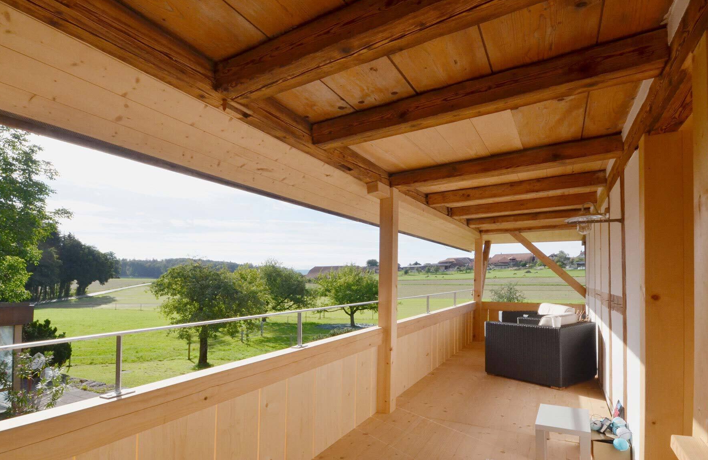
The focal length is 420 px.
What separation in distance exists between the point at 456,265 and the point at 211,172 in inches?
466

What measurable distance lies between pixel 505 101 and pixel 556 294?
12888 mm

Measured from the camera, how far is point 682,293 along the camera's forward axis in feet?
6.90

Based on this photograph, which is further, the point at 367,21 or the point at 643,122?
the point at 643,122

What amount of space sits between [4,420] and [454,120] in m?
2.15

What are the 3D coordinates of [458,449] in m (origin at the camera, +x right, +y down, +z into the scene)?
(0.77, 1.61, 3.19)

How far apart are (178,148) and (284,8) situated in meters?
1.10

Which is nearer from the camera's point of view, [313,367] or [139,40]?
[139,40]

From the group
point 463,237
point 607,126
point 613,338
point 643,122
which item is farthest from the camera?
point 463,237

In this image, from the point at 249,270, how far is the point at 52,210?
6.42m

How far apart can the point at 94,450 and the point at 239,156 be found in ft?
5.33

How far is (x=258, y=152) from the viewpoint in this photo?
8.57ft

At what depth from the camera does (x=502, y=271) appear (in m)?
13.3

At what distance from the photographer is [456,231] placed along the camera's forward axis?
729 cm

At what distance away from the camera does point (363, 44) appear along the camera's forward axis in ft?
4.57

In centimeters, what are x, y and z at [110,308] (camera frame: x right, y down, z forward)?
(-600, 192, 1029)

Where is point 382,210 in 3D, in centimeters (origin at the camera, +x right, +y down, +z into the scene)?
(26, -18, 393)

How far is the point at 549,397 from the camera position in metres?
4.65

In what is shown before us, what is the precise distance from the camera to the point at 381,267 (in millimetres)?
3869

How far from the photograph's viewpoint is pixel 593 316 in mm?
5856

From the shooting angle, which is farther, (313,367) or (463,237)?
(463,237)

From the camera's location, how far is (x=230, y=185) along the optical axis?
2836 millimetres

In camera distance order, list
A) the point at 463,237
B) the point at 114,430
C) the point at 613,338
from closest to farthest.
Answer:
the point at 114,430 < the point at 613,338 < the point at 463,237
